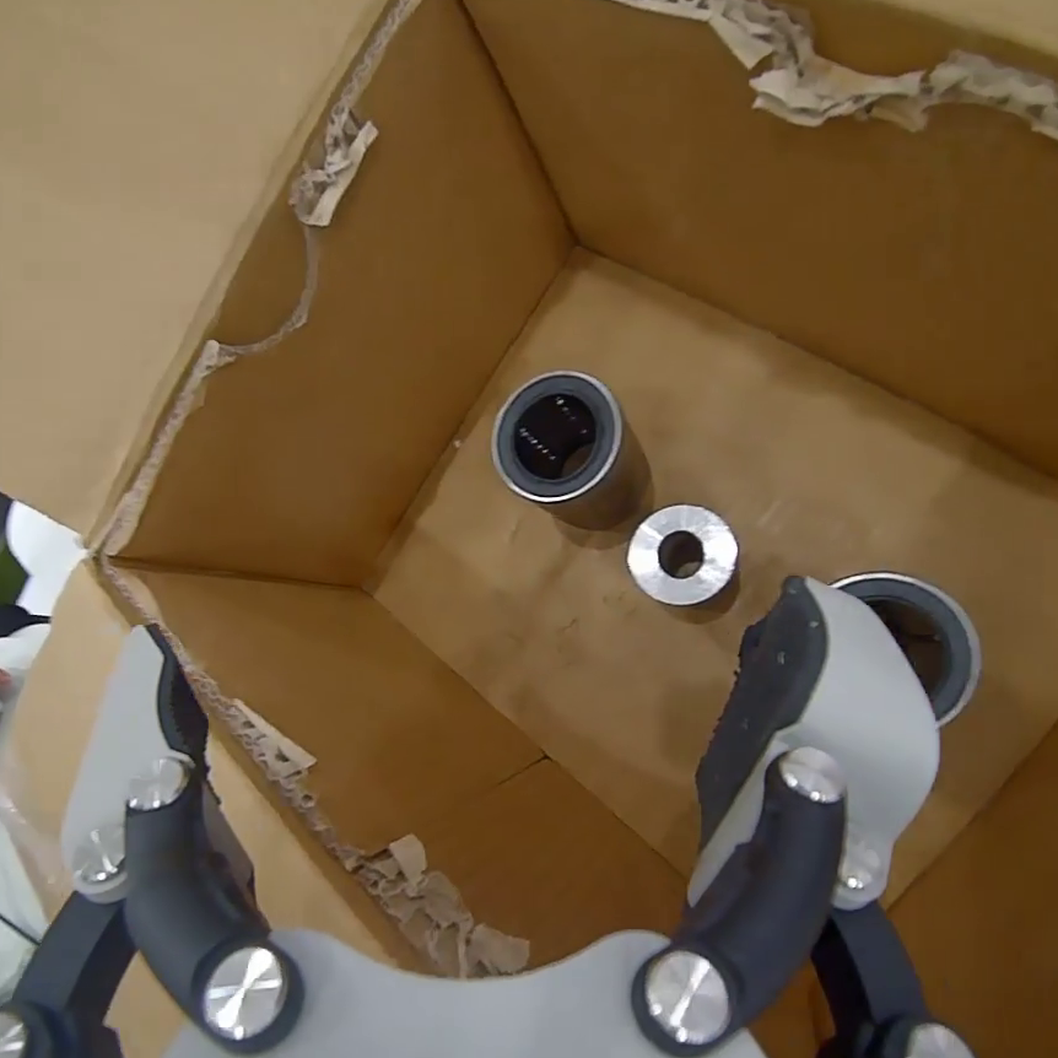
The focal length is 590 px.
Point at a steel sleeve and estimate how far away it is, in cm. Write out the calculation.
Location: (944, 660)
Opposite edges: (879, 572), (972, 695)
Size in the image = √((972 − 879)² + (695 − 572)²) = 154 px
True size ≈ 4.5 cm
Depth = focal length × true size / size in the image = 590 × 4.5 / 154 = 17.2 cm
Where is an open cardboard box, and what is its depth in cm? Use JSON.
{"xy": [832, 275], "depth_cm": 19.1}
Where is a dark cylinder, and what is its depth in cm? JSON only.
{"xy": [561, 444], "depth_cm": 26.6}
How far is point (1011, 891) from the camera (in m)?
0.168
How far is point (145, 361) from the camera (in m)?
0.186
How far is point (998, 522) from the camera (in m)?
0.216
